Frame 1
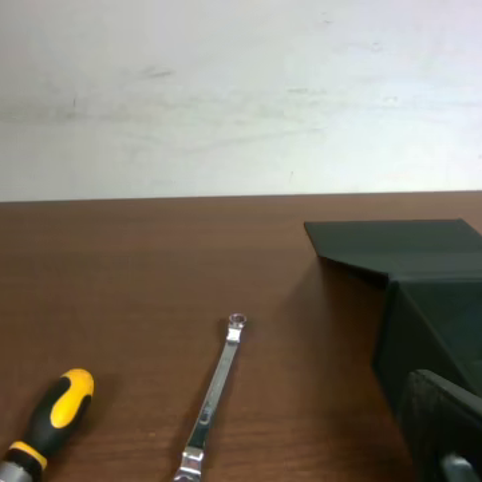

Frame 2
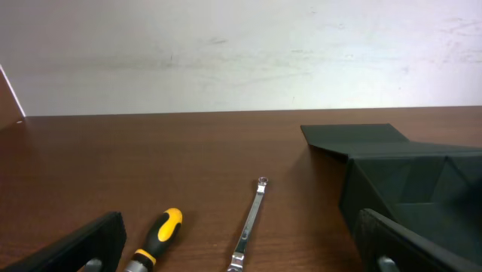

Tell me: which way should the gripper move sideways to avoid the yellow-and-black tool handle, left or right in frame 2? Right.
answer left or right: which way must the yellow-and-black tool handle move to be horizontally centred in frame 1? Right.
